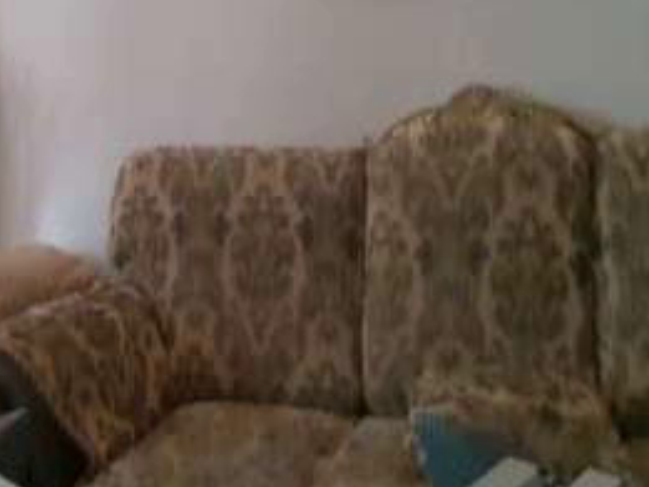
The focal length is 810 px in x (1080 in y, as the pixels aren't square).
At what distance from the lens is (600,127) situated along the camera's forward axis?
226.9 centimetres

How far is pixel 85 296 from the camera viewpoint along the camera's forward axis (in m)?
2.158

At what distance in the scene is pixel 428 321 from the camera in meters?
2.074

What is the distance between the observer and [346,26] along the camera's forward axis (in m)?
2.400

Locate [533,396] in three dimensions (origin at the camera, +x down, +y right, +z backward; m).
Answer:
(0.223, 0.401, -1.712)

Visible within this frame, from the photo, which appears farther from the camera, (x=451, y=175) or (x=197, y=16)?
(x=197, y=16)

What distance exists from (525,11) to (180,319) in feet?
3.725

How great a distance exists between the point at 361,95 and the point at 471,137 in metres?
0.422

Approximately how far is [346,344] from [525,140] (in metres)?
0.579

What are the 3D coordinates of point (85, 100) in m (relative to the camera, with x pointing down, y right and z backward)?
(-0.362, -0.806, -2.617)

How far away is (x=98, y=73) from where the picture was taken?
8.523 feet

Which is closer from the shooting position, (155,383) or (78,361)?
(78,361)

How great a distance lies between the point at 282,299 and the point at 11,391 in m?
0.740

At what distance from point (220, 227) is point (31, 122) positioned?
2.964 ft

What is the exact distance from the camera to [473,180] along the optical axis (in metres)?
2.071

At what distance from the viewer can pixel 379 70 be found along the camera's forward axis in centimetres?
239.3

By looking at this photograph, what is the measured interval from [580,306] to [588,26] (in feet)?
1.985

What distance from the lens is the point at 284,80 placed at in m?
2.458

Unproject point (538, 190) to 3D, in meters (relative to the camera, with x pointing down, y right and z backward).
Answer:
(-0.101, 0.496, -2.038)

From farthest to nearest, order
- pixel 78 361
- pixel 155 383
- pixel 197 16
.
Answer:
pixel 197 16 > pixel 155 383 > pixel 78 361

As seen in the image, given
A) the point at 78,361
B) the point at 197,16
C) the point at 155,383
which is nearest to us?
the point at 78,361

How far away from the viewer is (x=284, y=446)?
73.97 inches
